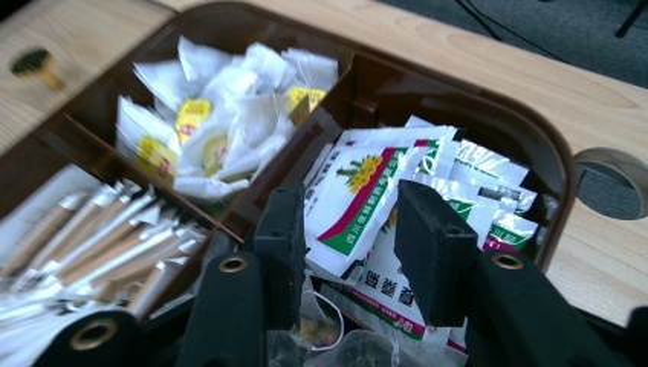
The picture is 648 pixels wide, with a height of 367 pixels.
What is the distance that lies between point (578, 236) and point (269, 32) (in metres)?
0.225

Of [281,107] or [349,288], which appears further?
[281,107]

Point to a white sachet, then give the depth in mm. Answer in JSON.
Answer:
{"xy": [352, 201], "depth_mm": 160}

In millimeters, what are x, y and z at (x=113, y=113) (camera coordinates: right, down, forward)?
(-135, -45, 213)

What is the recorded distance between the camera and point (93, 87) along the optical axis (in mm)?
200

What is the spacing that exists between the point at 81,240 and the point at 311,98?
0.498ft

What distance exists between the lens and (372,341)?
0.125 metres

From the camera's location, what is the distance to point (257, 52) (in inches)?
8.63

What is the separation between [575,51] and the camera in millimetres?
1097

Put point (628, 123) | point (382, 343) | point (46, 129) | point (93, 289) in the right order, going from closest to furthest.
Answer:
point (382, 343), point (93, 289), point (46, 129), point (628, 123)

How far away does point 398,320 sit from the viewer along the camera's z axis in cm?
14.2

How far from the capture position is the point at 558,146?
0.482ft

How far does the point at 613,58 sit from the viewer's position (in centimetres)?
105.8

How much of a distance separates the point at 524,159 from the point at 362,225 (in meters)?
0.093

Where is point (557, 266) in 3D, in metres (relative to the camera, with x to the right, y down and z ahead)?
(0.128, 0.046, 0.181)

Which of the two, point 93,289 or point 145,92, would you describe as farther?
point 145,92

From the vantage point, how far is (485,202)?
14.3cm

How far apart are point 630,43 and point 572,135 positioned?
1269 millimetres
